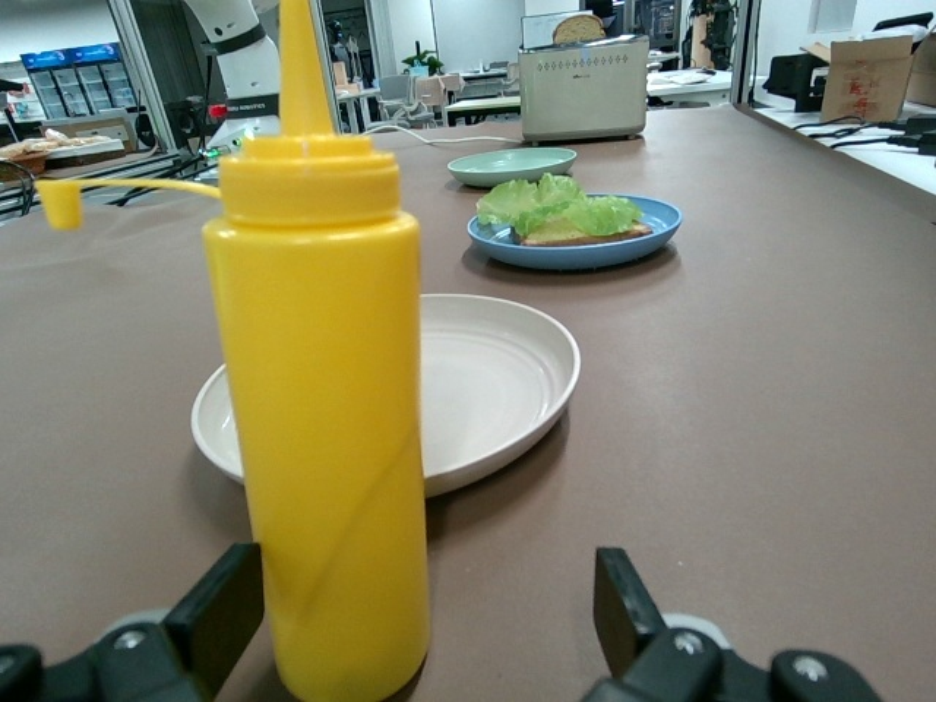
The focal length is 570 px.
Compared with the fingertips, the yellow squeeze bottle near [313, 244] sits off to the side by 20 mm to the left.
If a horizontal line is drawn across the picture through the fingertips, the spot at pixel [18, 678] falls below it.
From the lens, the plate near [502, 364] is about 327 mm away.
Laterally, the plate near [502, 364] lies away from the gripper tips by 30 mm to the right.
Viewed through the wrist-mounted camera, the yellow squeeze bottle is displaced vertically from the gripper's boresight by 86 mm up.
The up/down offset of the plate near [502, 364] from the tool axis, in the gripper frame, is 34 mm up.
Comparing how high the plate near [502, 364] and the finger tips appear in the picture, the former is higher.
